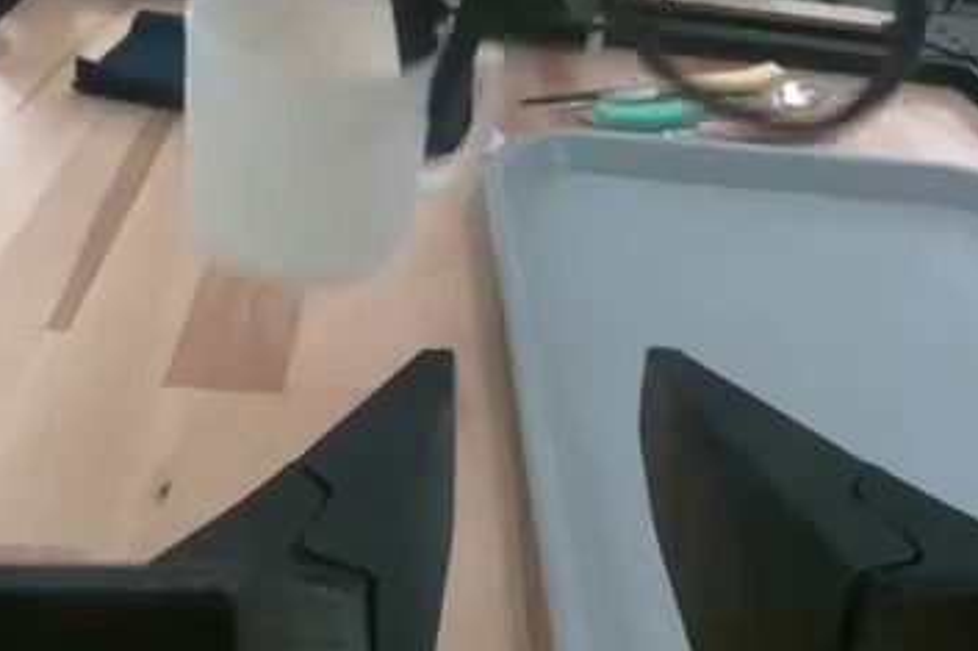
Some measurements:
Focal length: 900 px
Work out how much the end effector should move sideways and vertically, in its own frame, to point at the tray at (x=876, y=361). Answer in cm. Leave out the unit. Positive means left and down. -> [-17.8, +14.7]
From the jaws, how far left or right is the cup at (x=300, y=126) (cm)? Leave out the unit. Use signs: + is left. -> +6.2
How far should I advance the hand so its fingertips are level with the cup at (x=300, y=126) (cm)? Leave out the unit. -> 17.8
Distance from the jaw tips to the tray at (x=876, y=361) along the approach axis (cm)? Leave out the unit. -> 26.7
